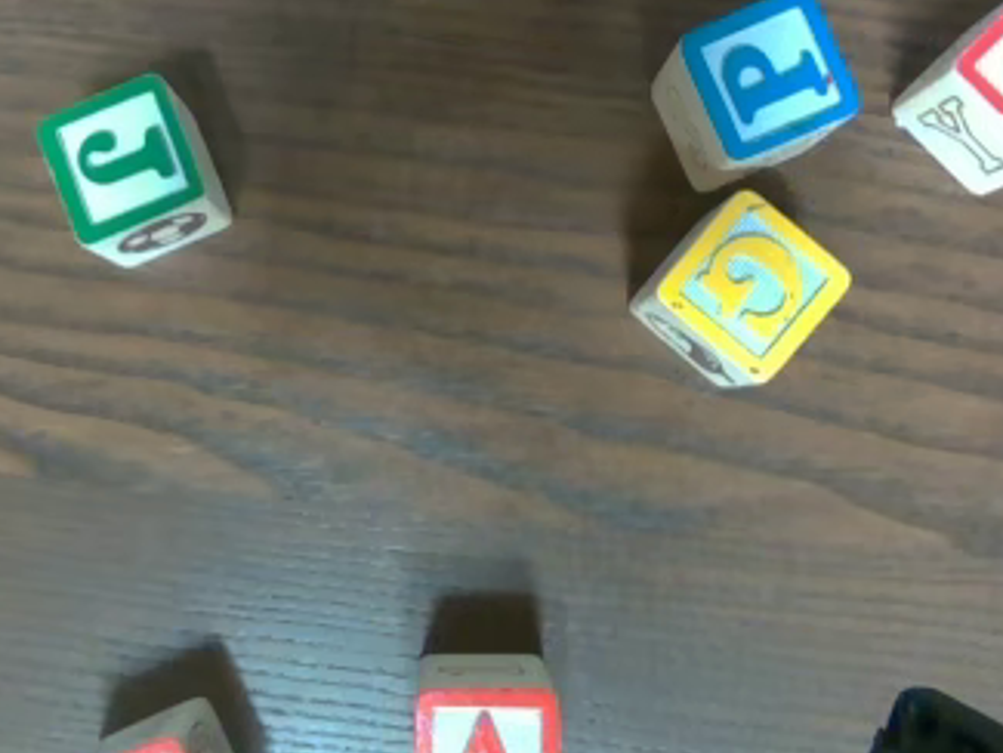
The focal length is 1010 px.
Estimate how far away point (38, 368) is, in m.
0.245
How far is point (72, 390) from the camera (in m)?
0.245
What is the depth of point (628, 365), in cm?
23.8
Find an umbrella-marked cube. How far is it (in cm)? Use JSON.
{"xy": [757, 87], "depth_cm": 20.8}
